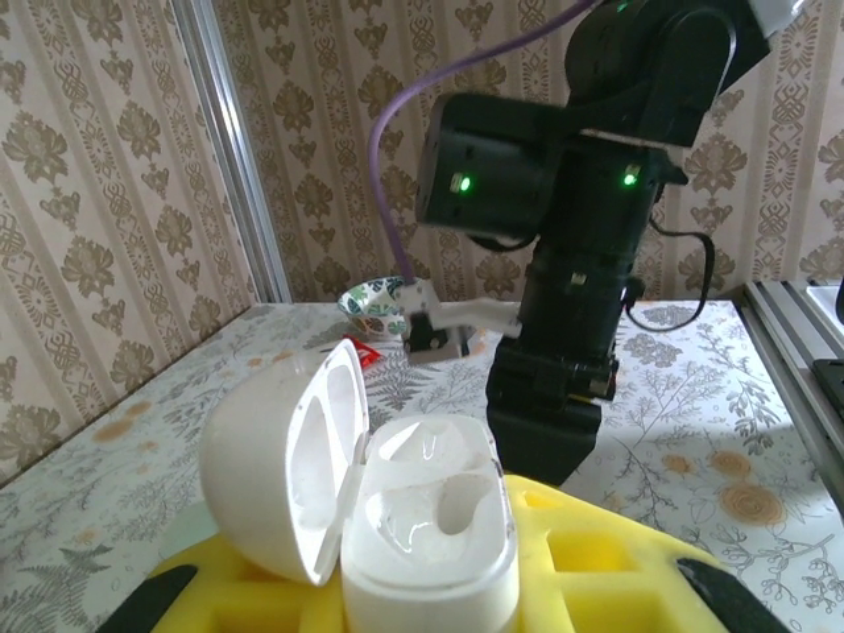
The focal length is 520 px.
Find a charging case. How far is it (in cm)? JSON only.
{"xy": [405, 504], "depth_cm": 6.5}
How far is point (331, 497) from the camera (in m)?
0.063
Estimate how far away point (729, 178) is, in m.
0.626
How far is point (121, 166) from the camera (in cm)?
64.1
